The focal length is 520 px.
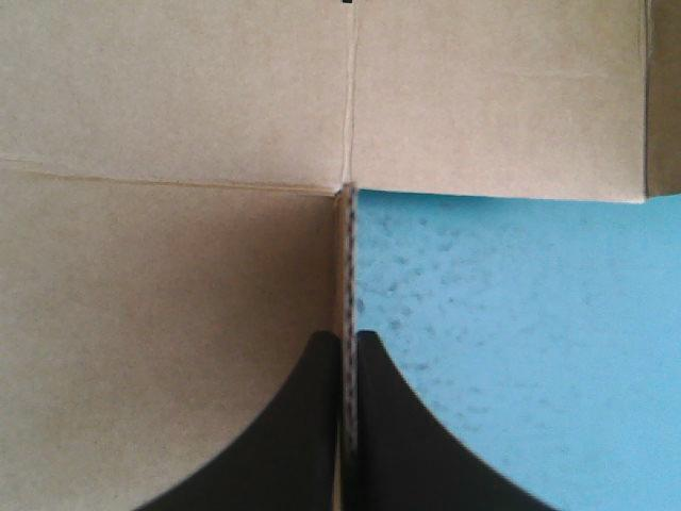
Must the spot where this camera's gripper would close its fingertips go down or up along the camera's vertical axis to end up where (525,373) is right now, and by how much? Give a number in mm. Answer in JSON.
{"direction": "down", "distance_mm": 26}

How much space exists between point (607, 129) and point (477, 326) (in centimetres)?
9.2

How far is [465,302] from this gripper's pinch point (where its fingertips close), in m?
0.10

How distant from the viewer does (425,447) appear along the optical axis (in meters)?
0.07

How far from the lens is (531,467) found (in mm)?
214

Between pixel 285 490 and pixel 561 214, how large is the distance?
190 mm

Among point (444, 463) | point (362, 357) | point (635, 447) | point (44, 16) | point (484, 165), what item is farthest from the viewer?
point (635, 447)

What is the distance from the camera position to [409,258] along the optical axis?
0.660 ft

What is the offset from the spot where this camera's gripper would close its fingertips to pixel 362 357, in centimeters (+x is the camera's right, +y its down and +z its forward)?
(0.3, -0.7, -1.9)

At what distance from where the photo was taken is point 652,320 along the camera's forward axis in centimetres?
23.3

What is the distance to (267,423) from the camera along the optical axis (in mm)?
81

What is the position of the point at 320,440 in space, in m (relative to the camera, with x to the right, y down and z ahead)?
(-0.003, 0.031, 0.077)

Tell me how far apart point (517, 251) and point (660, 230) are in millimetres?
72

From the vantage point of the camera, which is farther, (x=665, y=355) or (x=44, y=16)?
(x=665, y=355)

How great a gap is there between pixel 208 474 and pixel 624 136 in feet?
0.66

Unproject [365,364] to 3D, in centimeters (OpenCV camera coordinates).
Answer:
(0.5, 2.6, 10.1)

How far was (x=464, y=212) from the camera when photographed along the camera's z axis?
209mm

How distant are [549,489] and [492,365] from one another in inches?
2.26

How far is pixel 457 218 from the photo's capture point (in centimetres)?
20.8

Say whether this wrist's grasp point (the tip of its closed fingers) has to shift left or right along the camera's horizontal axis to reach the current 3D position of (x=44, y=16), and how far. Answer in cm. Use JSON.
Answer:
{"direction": "left", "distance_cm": 9.3}

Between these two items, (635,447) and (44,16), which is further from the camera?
(635,447)

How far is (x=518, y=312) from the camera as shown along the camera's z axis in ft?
0.70

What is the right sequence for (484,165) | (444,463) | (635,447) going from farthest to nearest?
(635,447) > (484,165) > (444,463)

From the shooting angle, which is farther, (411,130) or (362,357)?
(411,130)

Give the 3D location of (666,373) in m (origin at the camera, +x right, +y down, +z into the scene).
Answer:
(0.145, 0.063, 0.235)

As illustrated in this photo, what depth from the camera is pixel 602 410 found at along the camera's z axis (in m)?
0.23

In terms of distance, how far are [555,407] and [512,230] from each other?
0.07 metres
